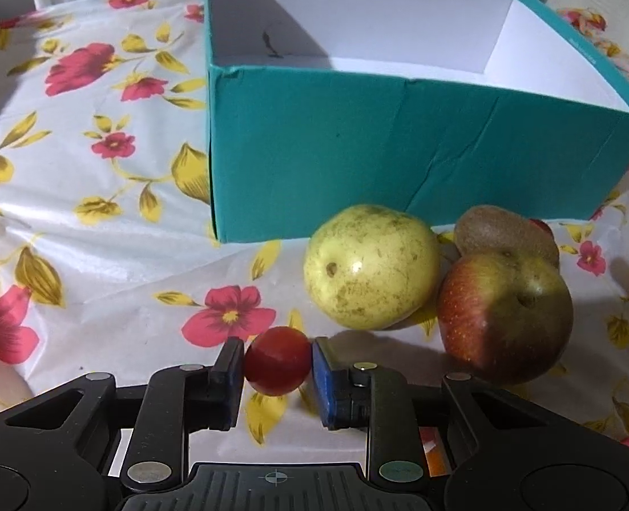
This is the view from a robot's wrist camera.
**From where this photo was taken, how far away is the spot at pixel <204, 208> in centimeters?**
25 cm

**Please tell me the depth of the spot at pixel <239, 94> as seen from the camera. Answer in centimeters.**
16 cm

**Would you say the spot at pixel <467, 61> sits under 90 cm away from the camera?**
Yes

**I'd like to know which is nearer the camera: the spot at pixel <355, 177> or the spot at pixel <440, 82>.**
The spot at pixel <440, 82>

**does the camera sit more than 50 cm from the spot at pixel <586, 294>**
No

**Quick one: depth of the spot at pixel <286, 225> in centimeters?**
23 cm

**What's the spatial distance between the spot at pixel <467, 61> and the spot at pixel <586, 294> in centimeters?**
26 cm

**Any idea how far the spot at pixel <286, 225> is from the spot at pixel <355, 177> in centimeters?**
5 cm

